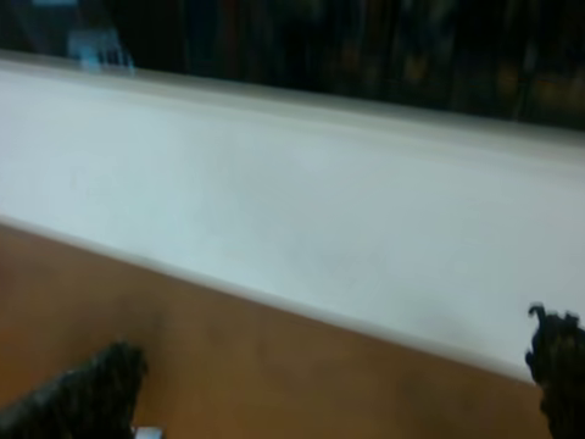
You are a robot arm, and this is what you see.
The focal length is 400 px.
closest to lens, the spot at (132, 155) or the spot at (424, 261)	spot at (424, 261)
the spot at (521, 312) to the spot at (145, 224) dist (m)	0.681
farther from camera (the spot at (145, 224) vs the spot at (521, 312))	spot at (145, 224)
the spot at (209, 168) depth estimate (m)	0.667
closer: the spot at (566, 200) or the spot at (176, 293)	spot at (566, 200)
